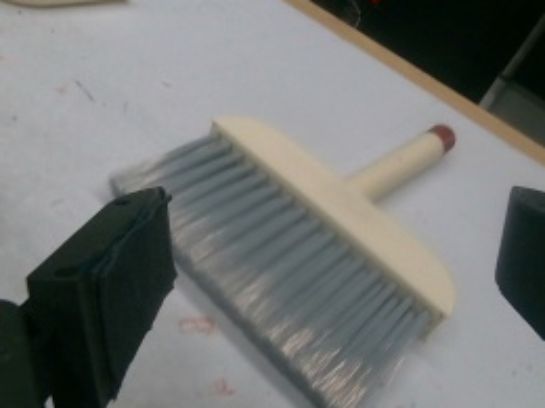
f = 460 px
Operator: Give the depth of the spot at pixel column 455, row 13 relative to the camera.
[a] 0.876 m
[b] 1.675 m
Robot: b
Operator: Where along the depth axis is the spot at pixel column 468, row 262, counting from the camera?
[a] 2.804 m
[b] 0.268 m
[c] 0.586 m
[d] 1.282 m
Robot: b
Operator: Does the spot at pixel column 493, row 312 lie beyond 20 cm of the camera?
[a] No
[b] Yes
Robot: b
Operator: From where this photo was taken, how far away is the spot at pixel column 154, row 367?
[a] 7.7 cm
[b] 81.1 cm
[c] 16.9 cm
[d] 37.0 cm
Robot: c
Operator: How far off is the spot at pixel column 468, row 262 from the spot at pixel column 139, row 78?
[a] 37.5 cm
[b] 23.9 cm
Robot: b
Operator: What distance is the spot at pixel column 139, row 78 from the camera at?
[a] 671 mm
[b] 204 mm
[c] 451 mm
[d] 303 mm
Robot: d
